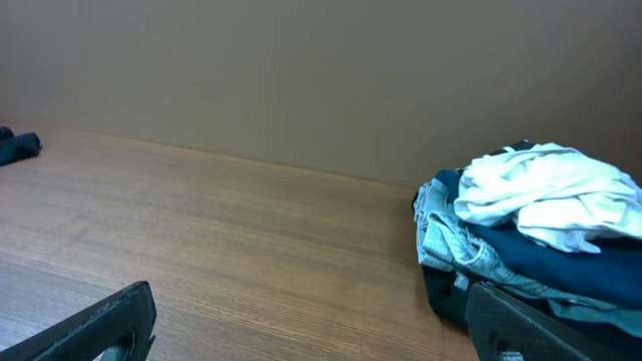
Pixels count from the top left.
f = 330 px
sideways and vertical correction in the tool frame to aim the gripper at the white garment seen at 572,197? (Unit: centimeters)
It's 26.0 centimeters right and 8.2 centimeters down.
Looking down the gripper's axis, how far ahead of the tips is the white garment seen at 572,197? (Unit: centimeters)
22.4 centimeters.
